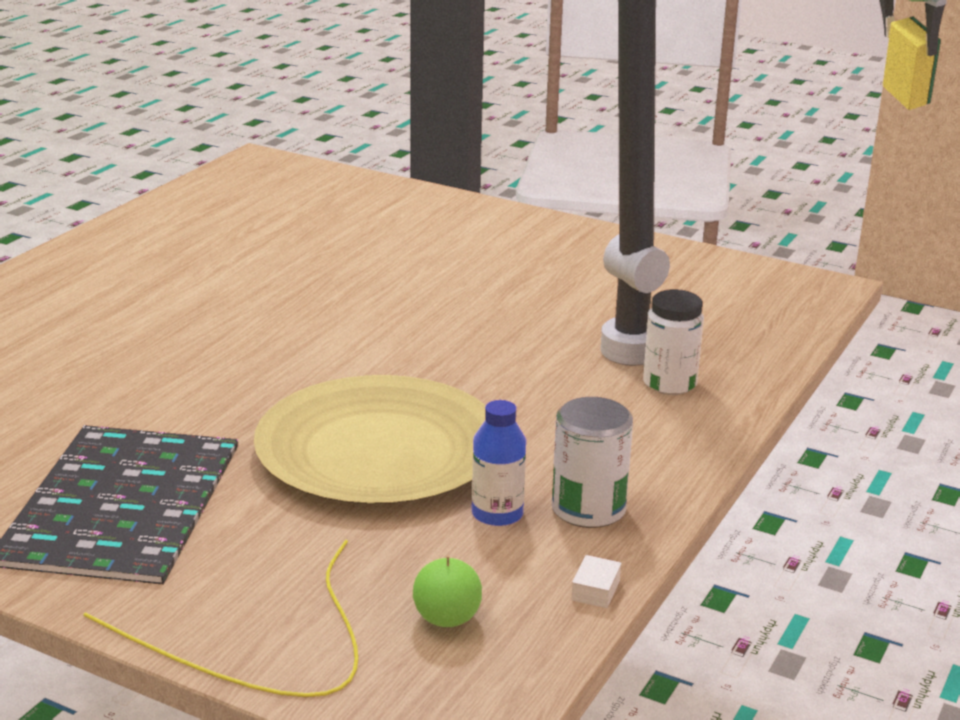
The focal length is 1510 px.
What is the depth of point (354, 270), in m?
1.992
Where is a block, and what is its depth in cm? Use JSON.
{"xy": [596, 581], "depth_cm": 136.2}
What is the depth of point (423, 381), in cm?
168.4
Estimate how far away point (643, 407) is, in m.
1.685
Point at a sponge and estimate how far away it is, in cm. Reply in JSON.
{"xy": [909, 64], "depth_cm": 184.6}
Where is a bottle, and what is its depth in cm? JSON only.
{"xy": [498, 466], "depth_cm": 144.1}
